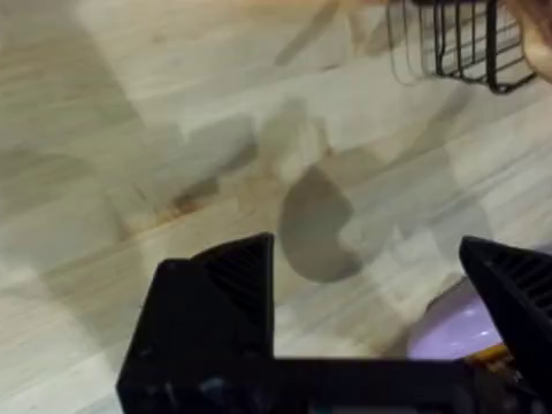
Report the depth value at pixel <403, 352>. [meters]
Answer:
Around 0.653 meters.
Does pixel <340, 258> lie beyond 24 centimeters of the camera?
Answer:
Yes.
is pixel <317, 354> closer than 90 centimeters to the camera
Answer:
Yes.
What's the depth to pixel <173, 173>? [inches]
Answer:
Around 14.5 inches.
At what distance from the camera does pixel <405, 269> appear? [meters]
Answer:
Around 0.600 meters.
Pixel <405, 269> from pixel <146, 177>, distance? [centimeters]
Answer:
Around 40.0 centimeters.
